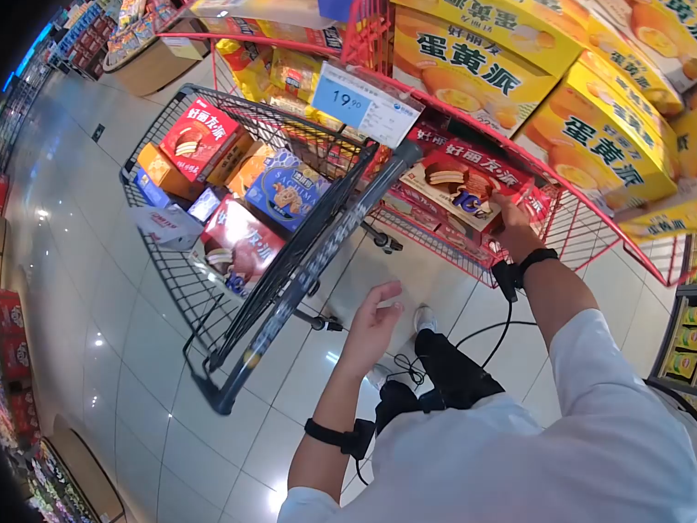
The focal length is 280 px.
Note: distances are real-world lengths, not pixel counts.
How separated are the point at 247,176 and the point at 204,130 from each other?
21.7 cm

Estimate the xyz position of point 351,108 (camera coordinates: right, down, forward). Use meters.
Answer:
(-0.002, -0.212, 0.351)

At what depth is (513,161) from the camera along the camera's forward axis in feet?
1.793

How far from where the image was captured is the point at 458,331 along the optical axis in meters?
1.195

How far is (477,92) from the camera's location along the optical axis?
0.341m

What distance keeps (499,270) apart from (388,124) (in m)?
0.294

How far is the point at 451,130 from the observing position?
75.5 centimetres

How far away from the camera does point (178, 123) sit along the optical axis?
2.392 feet

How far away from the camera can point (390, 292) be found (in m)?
0.459

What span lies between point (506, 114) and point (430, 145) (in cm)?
43.4

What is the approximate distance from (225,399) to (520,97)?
24.30 inches

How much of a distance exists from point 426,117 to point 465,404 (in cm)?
80.5

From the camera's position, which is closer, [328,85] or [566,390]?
[566,390]

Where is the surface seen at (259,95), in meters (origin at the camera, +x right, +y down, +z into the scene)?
(-0.336, -0.582, 0.841)

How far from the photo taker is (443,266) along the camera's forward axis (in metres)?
1.227

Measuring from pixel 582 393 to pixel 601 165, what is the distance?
341 mm

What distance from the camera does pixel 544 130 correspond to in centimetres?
31.7

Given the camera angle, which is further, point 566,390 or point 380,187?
point 380,187

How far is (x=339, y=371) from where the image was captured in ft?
1.227

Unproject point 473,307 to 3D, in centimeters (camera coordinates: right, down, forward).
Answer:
(56.9, 20.9, 118.9)
